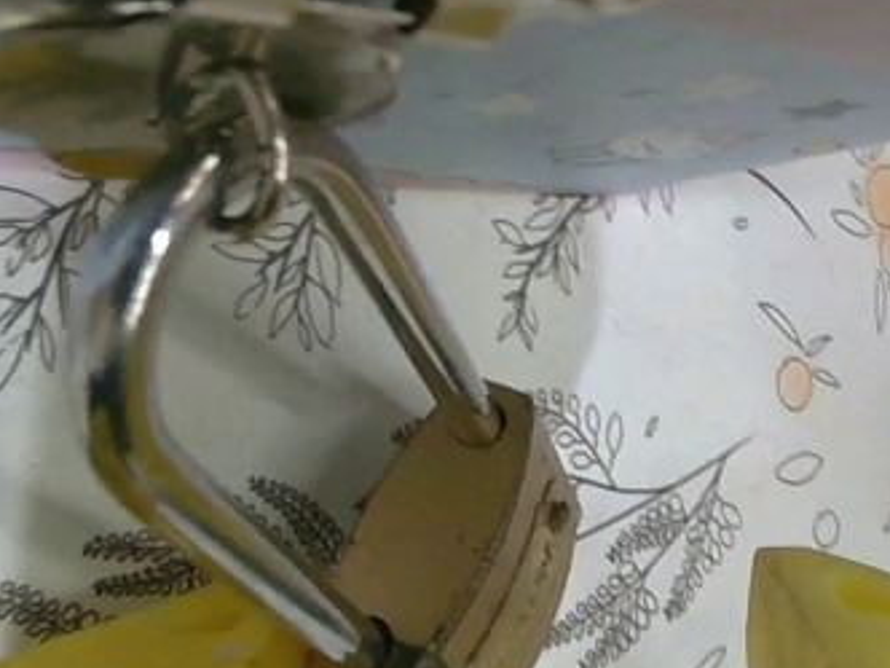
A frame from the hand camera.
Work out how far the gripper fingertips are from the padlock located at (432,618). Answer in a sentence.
The gap between the jaw tips and the padlock located at (432,618) is about 14 millimetres.
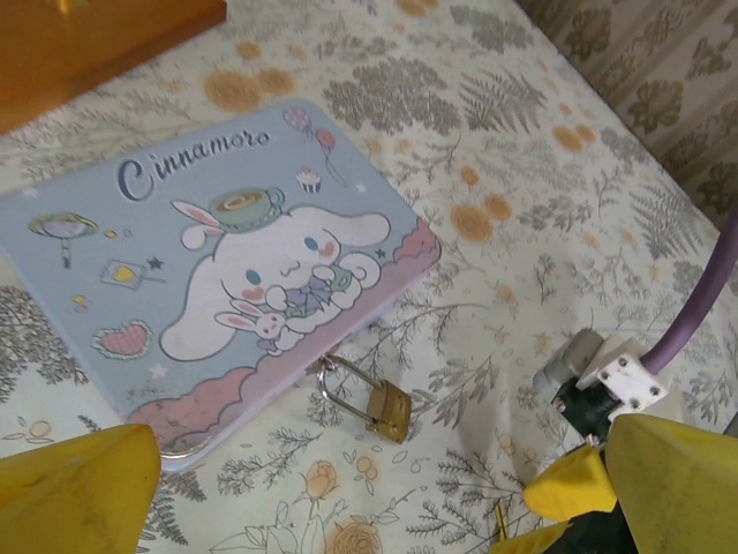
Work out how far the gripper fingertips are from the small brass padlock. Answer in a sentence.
The gap between the jaw tips and the small brass padlock is about 161 millimetres.
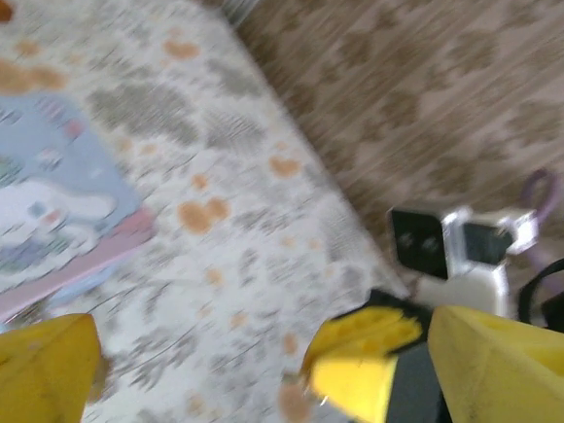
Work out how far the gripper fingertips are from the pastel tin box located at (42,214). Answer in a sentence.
The gap between the jaw tips and the pastel tin box is about 174 millimetres.
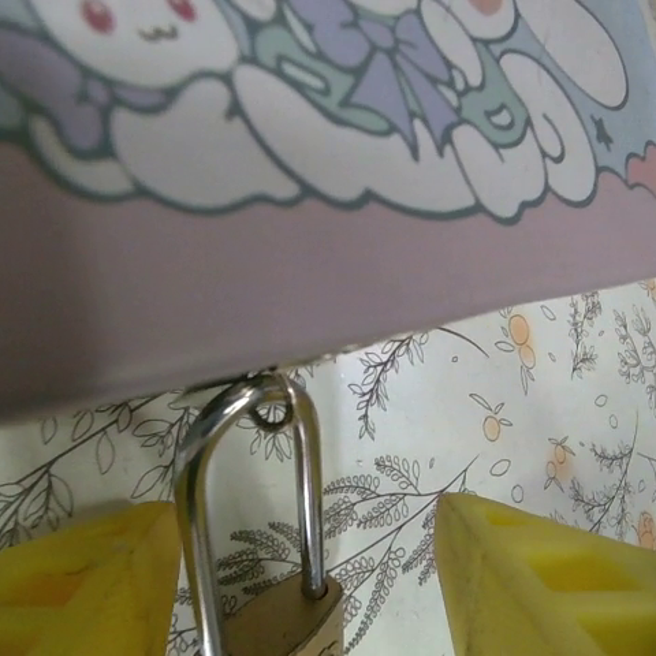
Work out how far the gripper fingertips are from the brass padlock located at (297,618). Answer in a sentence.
The gap between the jaw tips and the brass padlock is about 21 millimetres.
